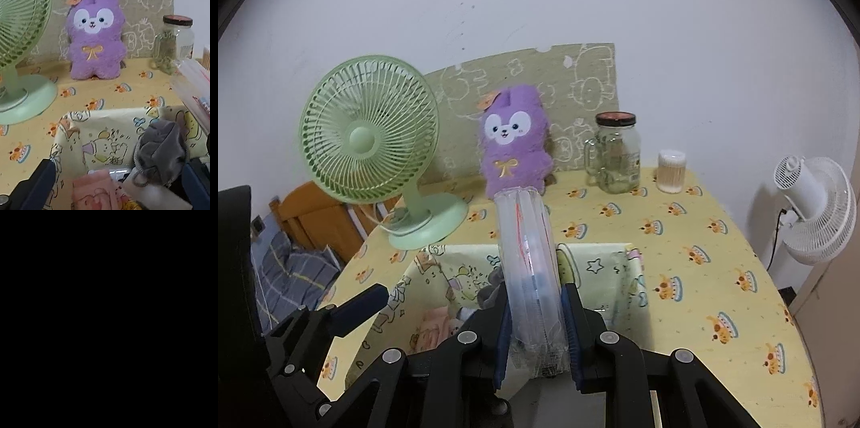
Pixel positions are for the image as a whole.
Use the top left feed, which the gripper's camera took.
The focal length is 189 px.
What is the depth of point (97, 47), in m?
0.393
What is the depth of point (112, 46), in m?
0.402
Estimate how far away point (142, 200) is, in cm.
15.5
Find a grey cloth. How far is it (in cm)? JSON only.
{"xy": [161, 148], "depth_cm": 15.2}
